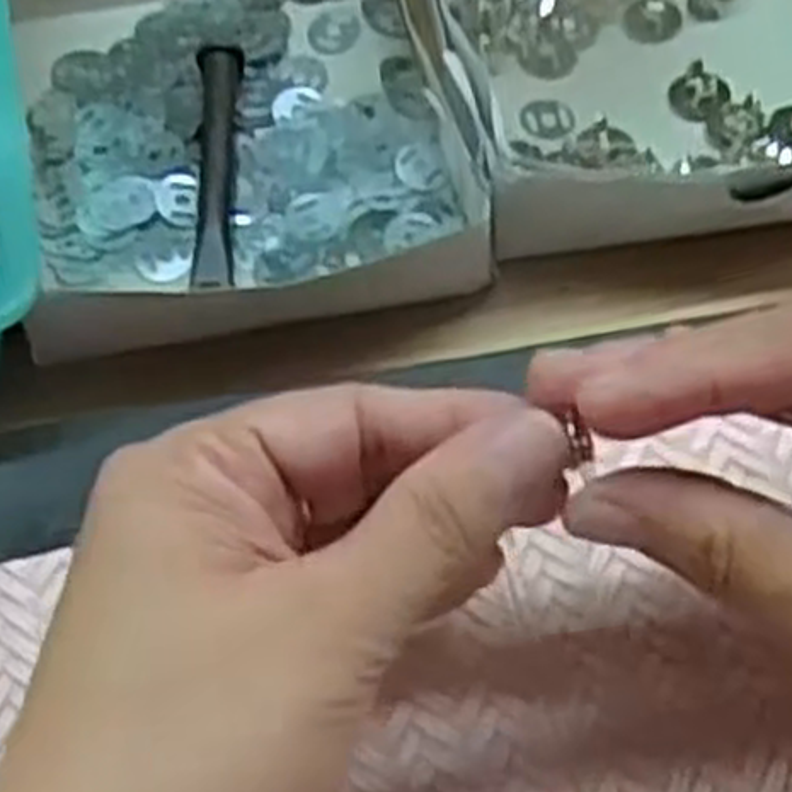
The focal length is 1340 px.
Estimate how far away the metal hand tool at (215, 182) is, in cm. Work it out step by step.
Opposite edges: (220, 45), (212, 289)
Real size across the line of sight: about 7.0 cm
Size in pixels = sqrt((220 - 212)^2 + (289 - 45)^2) = 244 px
Depth = focal length * real size / size in pixels = 1340 * 7.0 / 244 = 38.4 cm
